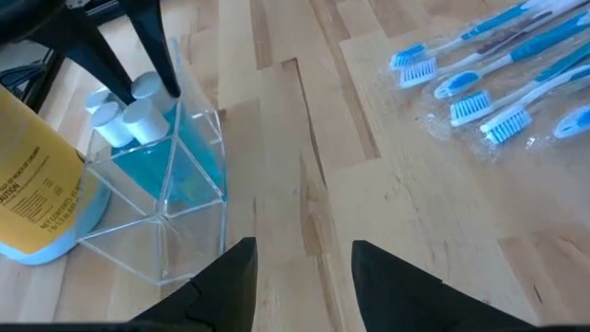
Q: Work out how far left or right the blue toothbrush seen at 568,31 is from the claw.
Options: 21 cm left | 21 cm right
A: 21 cm right
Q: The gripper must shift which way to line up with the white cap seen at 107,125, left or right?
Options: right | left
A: left
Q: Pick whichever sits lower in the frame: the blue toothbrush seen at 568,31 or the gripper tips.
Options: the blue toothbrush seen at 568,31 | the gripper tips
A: the gripper tips
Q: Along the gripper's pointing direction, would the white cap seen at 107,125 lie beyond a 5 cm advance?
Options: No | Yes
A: Yes
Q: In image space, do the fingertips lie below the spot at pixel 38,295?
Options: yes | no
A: no
